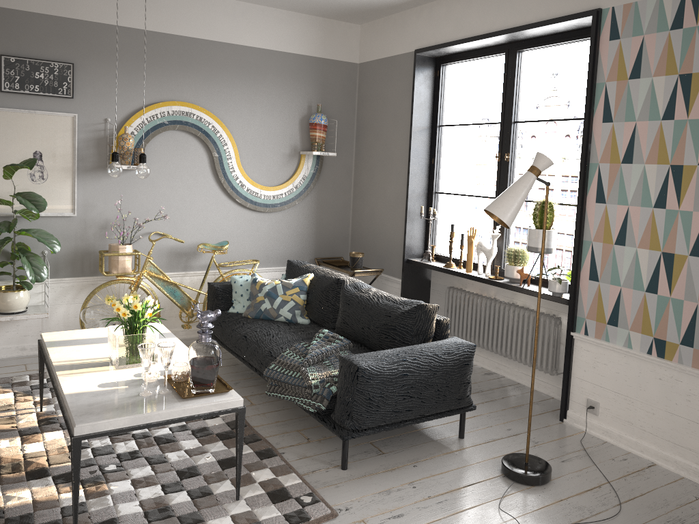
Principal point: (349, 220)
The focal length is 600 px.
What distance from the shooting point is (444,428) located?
3.75 meters

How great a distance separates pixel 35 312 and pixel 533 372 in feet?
11.7

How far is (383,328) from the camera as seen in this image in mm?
3706

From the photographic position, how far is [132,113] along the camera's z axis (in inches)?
195

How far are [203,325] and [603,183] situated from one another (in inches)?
99.1

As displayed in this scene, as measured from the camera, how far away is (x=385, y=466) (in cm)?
322

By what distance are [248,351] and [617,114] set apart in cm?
279

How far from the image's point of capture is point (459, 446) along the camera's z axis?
3491 mm

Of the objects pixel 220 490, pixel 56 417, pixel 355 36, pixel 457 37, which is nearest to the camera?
pixel 220 490

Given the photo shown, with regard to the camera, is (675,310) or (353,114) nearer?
(675,310)

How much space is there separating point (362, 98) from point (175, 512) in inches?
167

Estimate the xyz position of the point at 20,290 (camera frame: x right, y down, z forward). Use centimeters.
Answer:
(-240, 51, 440)

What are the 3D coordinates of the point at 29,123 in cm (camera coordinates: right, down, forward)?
(-241, -74, 456)

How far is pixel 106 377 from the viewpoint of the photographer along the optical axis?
2.93 m

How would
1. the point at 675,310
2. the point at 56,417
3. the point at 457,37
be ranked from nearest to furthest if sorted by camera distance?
the point at 675,310, the point at 56,417, the point at 457,37

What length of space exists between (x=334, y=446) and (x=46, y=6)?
381cm

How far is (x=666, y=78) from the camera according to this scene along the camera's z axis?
337 cm

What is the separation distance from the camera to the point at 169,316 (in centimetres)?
529

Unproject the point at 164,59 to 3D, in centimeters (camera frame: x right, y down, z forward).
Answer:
(-155, -135, 505)

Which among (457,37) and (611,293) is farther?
(457,37)

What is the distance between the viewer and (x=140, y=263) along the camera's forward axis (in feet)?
16.8

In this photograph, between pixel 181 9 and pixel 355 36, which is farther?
pixel 355 36

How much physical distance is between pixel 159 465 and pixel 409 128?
3417mm
